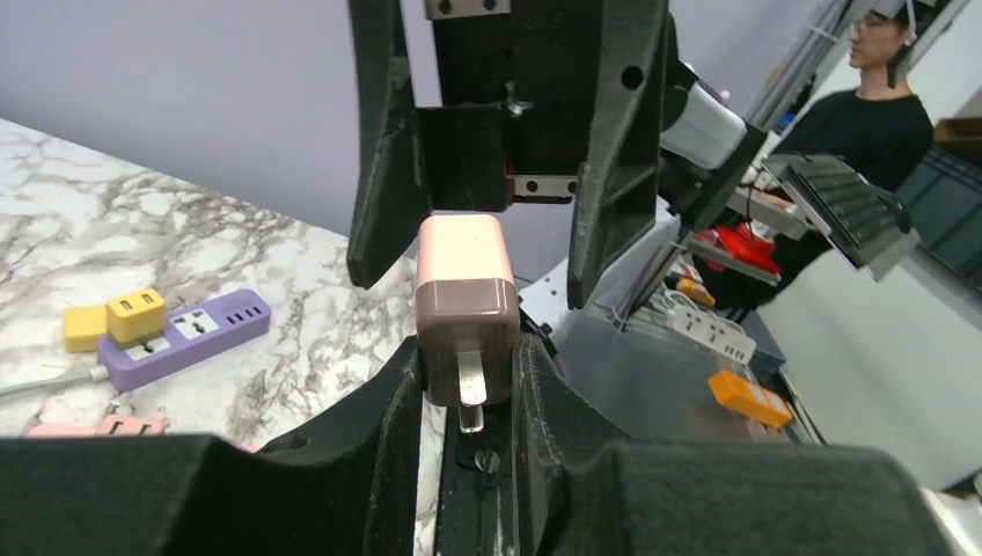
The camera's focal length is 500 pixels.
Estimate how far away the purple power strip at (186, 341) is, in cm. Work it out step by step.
Physical size: about 5.8 cm
Opposite edges: (175, 310), (194, 362)
Size in pixels = sqrt((194 - 175)^2 + (362 - 310)^2) = 55 px
Distance from the camera = focal length * physical size / size in pixels = 500 * 5.8 / 55 = 52.7 cm
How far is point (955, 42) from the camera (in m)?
2.299
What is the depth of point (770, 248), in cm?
140.5
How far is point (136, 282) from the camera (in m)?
0.558
